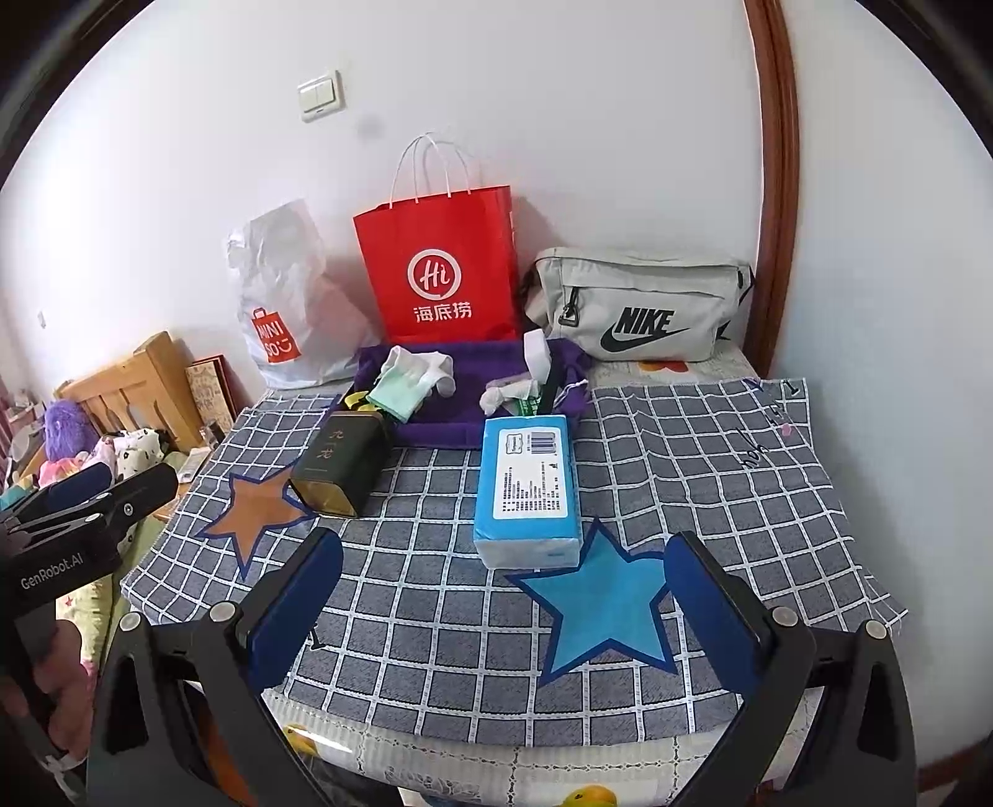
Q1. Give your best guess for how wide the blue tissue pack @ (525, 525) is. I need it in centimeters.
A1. about 8.9 centimeters

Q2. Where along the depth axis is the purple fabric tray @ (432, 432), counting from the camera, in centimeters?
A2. about 45.7 centimeters

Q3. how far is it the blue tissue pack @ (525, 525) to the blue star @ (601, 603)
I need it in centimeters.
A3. about 9.7 centimeters

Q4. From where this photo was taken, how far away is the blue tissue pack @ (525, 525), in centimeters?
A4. about 31.1 centimeters

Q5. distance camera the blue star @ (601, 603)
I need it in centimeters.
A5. about 29.6 centimeters

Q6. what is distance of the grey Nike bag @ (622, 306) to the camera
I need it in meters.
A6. about 0.533 meters

